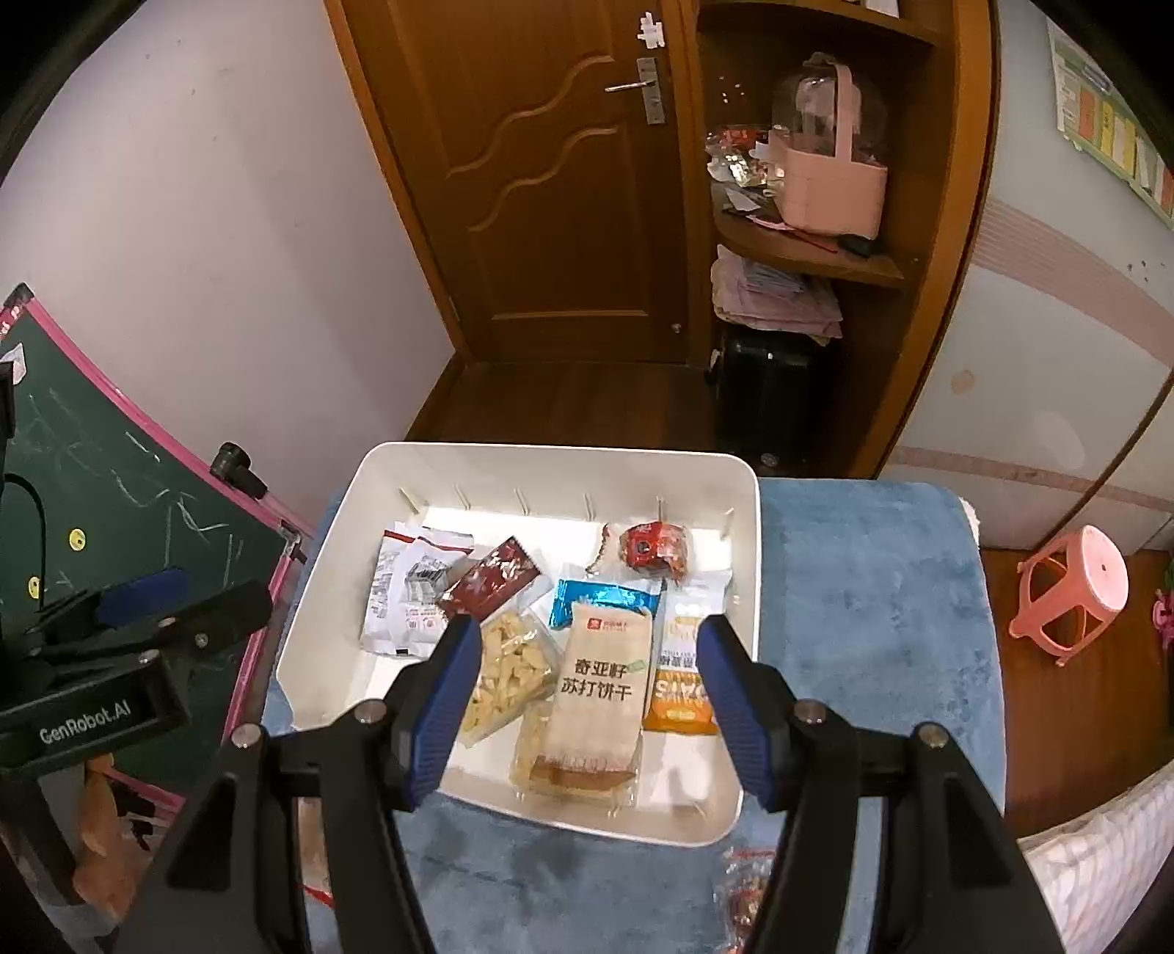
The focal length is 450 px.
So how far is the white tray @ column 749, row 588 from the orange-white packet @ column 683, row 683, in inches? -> Approximately 3.2 inches
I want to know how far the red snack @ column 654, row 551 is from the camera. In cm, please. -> Approximately 32.3 centimetres
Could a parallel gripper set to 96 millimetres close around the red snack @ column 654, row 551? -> Yes
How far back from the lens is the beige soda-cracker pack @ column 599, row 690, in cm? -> Approximately 26.7 centimetres
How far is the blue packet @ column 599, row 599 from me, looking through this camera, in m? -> Approximately 0.323 metres
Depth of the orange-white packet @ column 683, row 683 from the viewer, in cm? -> Approximately 28.1 centimetres
